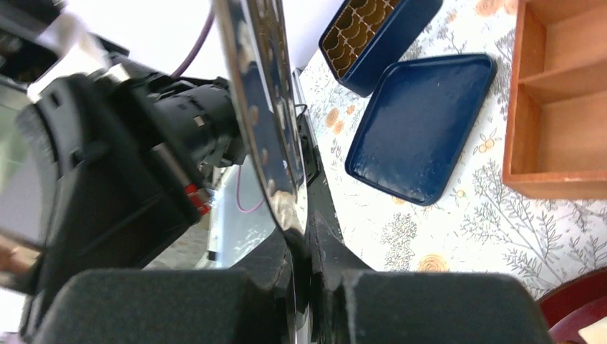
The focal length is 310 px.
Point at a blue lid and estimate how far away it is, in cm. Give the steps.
Position in the image: (422, 110)
Edge pixels: (386, 192), (446, 56)
Size in pixels = √((446 - 386)² + (192 - 56)²) = 149 px
Physical size ≈ 19.0 cm
Distance = focal length × physical size / size in pixels = 310 × 19.0 / 149 = 39.5 cm
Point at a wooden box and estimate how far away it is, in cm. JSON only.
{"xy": [555, 154], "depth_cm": 25.9}
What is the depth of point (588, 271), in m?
0.221
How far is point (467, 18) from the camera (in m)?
0.391
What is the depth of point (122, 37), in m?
0.715
